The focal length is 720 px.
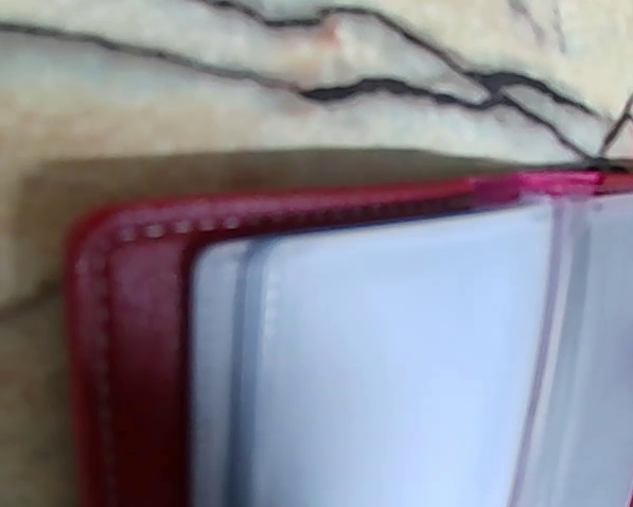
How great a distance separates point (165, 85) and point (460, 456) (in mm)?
72

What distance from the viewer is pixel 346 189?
89 millimetres

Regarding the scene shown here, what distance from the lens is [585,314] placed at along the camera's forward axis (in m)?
0.128

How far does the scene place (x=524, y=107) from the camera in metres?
0.115

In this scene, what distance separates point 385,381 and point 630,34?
95mm

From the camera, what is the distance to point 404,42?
0.312ft

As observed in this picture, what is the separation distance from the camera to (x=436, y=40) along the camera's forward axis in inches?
3.89

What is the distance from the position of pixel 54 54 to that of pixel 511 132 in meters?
0.075

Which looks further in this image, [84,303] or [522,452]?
[522,452]

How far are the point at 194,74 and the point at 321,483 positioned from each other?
54mm

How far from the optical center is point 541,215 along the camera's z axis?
0.352ft

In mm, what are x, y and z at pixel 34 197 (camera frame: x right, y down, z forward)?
(-29, -6, 69)

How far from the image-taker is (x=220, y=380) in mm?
79

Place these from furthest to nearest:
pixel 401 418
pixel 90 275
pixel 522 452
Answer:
pixel 522 452
pixel 401 418
pixel 90 275

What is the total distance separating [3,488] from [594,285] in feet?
0.352

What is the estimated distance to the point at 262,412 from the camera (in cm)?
8.1

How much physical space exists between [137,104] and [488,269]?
0.055 m

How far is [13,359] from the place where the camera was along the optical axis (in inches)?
2.79

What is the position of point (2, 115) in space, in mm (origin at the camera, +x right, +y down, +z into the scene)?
(-31, -14, 65)

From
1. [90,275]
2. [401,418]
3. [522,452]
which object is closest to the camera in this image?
[90,275]

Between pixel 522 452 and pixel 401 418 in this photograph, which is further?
pixel 522 452

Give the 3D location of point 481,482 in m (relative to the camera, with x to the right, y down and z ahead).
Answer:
(0.029, 0.038, 0.114)

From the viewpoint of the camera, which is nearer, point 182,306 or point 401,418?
point 182,306
